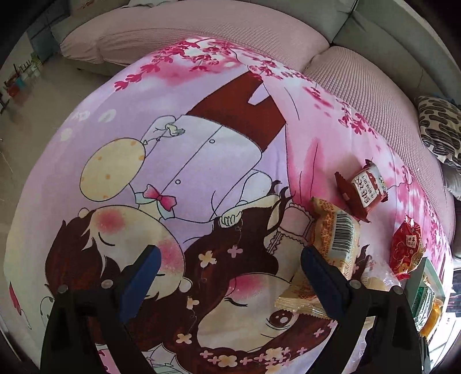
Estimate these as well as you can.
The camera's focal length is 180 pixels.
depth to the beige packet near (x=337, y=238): 10.7 cm
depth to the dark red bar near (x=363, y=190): 14.1 cm
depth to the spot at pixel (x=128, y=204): 12.1 cm
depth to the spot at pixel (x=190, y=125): 14.4 cm
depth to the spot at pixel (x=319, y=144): 16.6 cm
